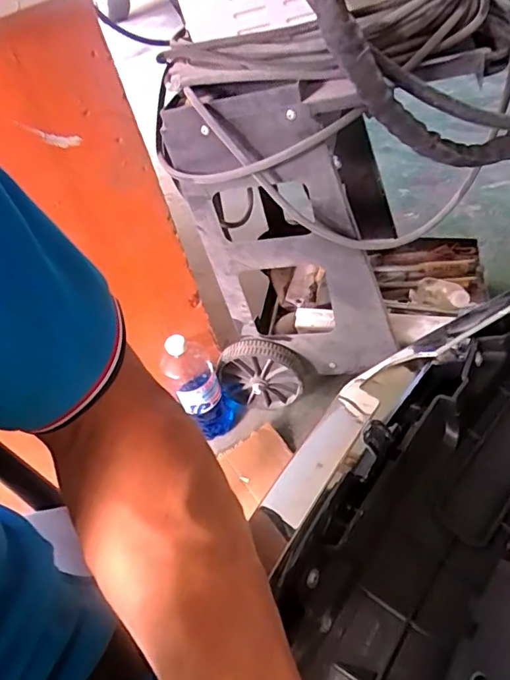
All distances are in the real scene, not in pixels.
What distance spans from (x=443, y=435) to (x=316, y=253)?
55.3 centimetres

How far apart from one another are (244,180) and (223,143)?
67mm

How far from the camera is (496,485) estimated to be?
0.335m

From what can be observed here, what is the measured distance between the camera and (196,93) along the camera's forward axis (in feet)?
2.283

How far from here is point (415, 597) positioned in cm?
29.6

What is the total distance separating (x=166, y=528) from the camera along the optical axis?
0.244 meters

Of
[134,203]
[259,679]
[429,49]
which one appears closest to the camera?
[259,679]

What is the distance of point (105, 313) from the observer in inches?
11.08

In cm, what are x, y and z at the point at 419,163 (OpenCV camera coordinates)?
(56.6, -60.9, 174.9)

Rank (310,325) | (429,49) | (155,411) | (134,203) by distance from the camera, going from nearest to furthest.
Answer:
(155,411)
(429,49)
(134,203)
(310,325)

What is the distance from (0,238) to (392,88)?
1.756ft

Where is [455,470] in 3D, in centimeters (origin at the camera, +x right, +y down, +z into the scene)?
(13.4, 8.7, 33.9)

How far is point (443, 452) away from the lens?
0.341 meters

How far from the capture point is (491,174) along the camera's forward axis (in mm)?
1529

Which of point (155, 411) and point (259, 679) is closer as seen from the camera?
point (259, 679)

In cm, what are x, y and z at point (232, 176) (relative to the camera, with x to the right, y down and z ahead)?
(-3.3, -24.4, 76.0)

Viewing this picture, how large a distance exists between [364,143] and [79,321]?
3.146ft

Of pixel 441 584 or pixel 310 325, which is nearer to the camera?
pixel 441 584

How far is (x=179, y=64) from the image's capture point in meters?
0.730

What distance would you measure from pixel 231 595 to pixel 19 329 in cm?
15.6

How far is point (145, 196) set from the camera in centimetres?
83.1

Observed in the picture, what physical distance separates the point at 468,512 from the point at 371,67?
50.4cm
